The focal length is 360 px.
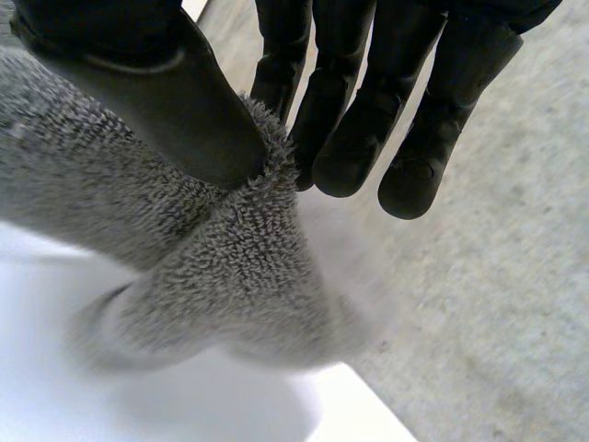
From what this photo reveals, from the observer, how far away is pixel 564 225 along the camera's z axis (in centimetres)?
49.7

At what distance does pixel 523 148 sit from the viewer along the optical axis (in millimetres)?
524

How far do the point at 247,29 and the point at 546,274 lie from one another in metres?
0.73

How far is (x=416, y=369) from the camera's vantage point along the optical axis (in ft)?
1.94

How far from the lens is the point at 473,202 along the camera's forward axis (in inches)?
21.92

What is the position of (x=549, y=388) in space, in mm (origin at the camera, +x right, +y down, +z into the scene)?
(361, 237, 501)

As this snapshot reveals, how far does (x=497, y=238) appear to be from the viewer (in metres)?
0.54

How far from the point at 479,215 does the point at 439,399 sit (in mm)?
299

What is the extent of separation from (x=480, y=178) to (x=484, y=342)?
9.79 inches

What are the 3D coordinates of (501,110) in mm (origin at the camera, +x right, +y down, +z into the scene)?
(315, -162, 539)

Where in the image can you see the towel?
(231,267)

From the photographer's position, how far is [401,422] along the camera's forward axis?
60.1cm

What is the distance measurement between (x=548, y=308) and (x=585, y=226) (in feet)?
0.40

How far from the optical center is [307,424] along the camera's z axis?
0.50 meters

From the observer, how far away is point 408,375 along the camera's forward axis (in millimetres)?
599

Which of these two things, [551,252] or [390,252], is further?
[390,252]
